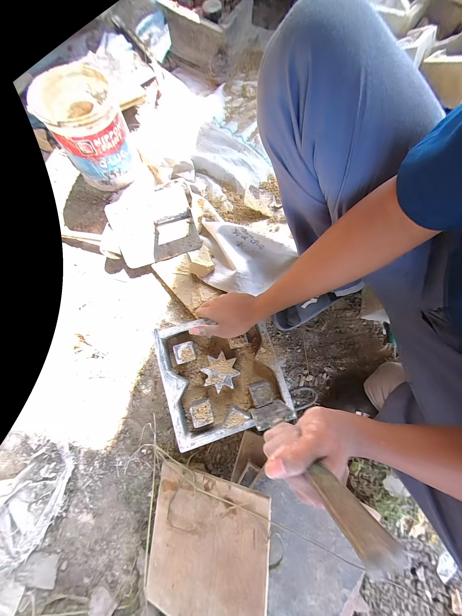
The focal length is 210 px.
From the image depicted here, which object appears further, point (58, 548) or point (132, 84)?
point (132, 84)

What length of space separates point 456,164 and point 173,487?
66.9 centimetres

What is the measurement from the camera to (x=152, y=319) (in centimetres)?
56.5

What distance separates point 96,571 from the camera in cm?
44.9

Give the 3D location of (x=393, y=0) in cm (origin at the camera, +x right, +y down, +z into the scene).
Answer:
(55.7, -105.4, 72.2)

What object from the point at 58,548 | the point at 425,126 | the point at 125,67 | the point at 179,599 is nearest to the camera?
the point at 425,126

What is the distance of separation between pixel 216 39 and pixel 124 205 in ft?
1.908

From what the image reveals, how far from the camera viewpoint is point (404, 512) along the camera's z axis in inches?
18.86

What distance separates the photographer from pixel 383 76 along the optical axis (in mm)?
208

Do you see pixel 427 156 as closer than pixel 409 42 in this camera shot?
Yes

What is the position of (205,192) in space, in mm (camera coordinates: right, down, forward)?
(-79, -353, 642)

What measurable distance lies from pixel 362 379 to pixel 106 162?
0.864m

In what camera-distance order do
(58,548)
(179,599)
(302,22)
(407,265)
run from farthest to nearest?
(58,548) > (179,599) > (407,265) > (302,22)

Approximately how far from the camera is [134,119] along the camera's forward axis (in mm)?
696

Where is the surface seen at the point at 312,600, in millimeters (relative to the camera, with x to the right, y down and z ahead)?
(152, 547, 393)

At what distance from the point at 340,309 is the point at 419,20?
1.042 metres

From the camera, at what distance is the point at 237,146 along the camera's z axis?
657 millimetres

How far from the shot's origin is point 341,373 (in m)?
0.550

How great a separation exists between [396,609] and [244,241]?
875mm

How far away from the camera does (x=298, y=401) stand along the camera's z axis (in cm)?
53.8

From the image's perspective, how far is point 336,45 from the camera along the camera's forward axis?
184mm

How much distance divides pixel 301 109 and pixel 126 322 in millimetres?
550

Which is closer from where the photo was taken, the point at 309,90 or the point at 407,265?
the point at 309,90
